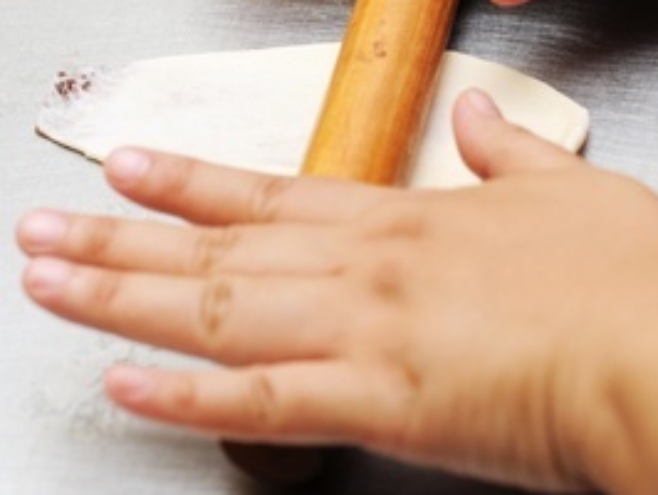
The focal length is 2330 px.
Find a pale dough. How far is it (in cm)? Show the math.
Pixel: (275, 107)
Opposite edges: (43, 107), (587, 117)
Span in pixels = √((587 − 43)² + (117 − 107)²) = 544 px
Actual span ≈ 12.6 cm
Depth = focal length × actual span ÷ span in pixels = 2330 × 12.6 ÷ 544 = 54.0 cm
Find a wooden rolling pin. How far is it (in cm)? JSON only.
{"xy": [382, 90], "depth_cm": 50.5}
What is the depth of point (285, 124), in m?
0.530
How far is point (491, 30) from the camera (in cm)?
56.1
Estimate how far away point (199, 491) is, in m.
0.480
